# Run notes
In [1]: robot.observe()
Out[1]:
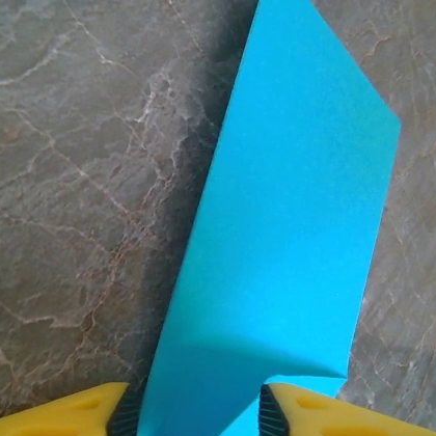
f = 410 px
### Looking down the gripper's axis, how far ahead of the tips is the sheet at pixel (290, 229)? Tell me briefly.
4.2 centimeters ahead.

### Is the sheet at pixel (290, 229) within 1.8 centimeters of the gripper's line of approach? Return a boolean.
false

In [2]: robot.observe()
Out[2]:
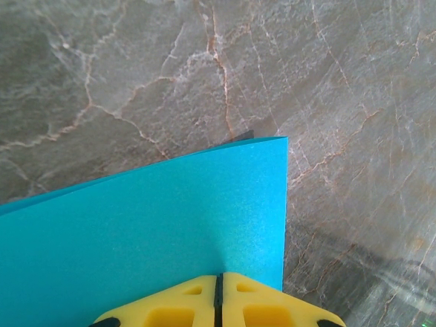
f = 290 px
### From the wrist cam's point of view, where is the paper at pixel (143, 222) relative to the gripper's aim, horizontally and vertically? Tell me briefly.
Go 1.7 centimeters to the left and 3.3 centimeters up.

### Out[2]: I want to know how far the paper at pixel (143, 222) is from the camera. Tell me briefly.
Roughly 6.9 centimeters from the viewpoint.

